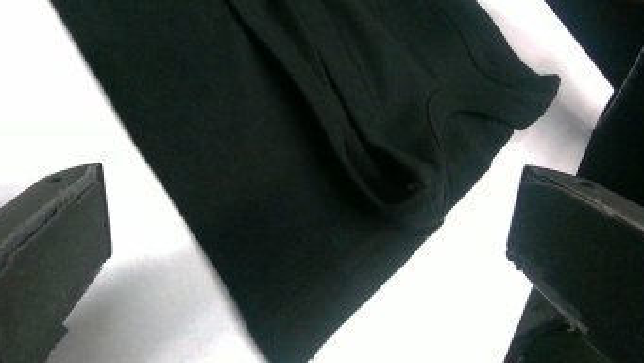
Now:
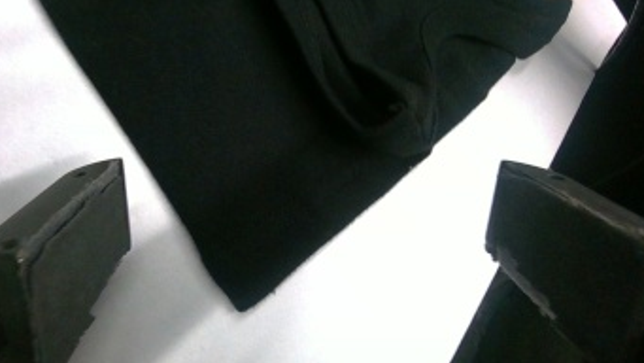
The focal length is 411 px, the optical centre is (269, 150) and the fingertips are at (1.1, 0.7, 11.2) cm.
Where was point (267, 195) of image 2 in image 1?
[301, 266]
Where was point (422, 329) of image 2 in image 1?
out of view
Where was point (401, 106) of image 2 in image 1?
[417, 185]
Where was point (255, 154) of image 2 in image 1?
[289, 228]
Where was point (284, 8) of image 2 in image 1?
[310, 99]
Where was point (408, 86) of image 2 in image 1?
[422, 164]
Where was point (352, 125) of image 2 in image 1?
[374, 202]
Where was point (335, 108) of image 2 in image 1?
[357, 186]
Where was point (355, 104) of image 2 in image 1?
[376, 184]
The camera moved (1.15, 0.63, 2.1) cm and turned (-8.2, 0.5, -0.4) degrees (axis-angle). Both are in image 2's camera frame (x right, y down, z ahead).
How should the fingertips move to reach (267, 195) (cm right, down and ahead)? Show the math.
In image 1: (301, 266)
Lens distortion: small
Without the rotation = (301, 266) rotated by (8.2, -0.5, 0.4) degrees = (296, 205)
Parallax in x = 296 - 267 = 29 px
Pixels from centre = 296 - 269 = 27 px
Depth = (focal length × move right - pixels from centre × move ahead) / parallax = (411 × 1.15 - 27 × 2.1) / 29 = (472.65 - 56.7) / 29 = 415.95 / 29 = 14.3 cm
Right of the camera = (x - centre x) × depth / focal length = (267 - 269) × 14.3 / 411 = -0.1 cm
Down from the camera = (y - centre y) × depth / focal length = (195 - 150) × 14.3 / 411 = 1.6 cm
Offset = (right, down, depth) - fingertips = (-0.1, 1.6, 14.3) - (1.1, 0.7, 11.2) = (-1.2, 0.9, 3.1) cm
Would closing now pinch that exact spot? no
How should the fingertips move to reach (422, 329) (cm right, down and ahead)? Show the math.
In image 1: out of view, so can't triangulate
Estimated depth ≈ 15.7 cm
Right of the camera = (x - centre x) × depth / focal length = (422 - 269) × 15.7 / 411 = 5.8 cm
Down from the camera = (y - centre y) × depth / focal length = (329 - 150) × 15.7 / 411 = 6.8 cm
Offset = (right, down, depth) - fingertips = (5.8, 6.8, 15.7) - (1.1, 0.7, 11.2) = (4.7, 6.1, 4.5) cm
Would closing now pinch that exact spot? no
